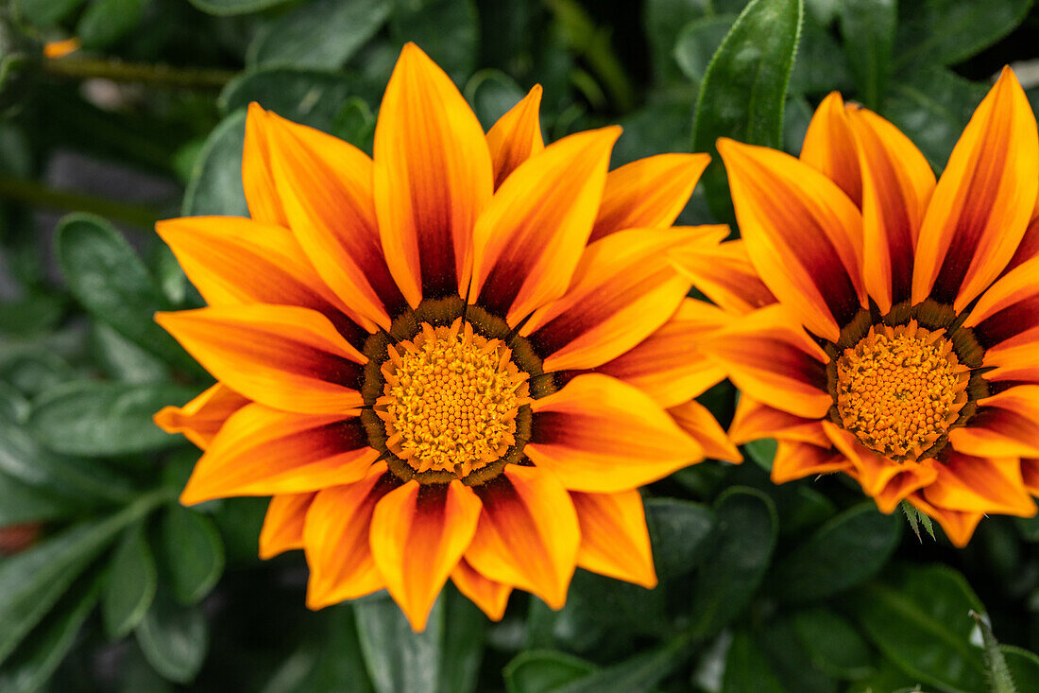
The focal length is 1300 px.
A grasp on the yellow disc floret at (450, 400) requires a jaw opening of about 21 mm.
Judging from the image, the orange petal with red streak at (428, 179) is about 32 mm long.
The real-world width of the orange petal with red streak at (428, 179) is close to 15 mm.
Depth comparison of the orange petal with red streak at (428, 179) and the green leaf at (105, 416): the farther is the green leaf.
